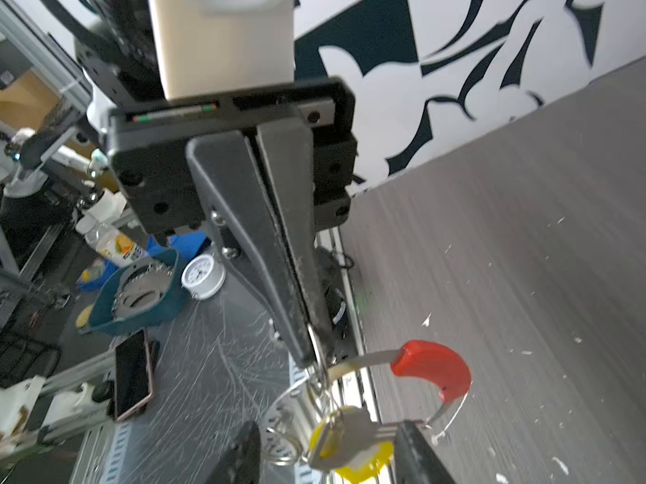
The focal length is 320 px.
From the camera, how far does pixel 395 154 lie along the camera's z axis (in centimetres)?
73.2

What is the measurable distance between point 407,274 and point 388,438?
427 millimetres

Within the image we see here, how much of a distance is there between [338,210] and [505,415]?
345mm

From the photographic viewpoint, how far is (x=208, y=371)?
1.905 ft

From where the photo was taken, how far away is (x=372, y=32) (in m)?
0.565

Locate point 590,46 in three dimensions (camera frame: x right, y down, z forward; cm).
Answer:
(52.3, -35.6, 62.5)

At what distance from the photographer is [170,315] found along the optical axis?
70.0 centimetres

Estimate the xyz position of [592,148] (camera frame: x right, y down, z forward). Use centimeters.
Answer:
(44.2, -14.2, 51.8)

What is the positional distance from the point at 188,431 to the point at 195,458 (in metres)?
0.047

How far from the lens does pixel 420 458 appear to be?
73mm

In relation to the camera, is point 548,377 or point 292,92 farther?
point 548,377

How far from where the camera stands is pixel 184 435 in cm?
52.3

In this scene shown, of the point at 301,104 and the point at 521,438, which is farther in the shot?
the point at 521,438

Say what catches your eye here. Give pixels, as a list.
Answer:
- yellow tag [361, 472]
- keyring [367, 359]

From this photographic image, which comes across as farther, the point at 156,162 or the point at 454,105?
the point at 454,105

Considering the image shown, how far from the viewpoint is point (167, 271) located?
0.737 m

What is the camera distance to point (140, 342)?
2.179ft

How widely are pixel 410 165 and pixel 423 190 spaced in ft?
0.493
